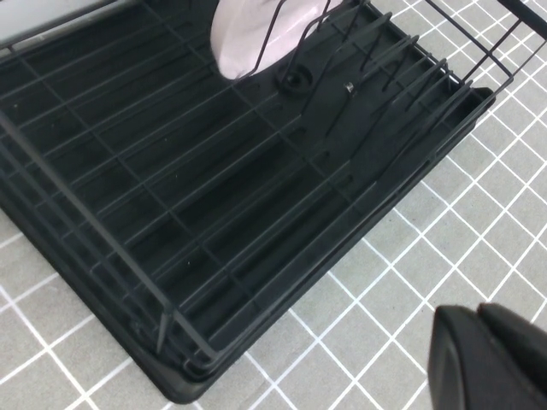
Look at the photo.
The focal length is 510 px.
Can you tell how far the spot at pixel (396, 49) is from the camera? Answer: 546 mm
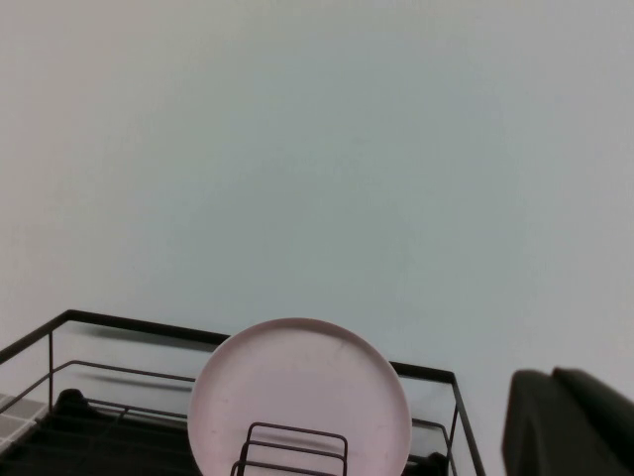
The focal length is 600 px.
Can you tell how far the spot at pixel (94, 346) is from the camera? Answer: 641 mm
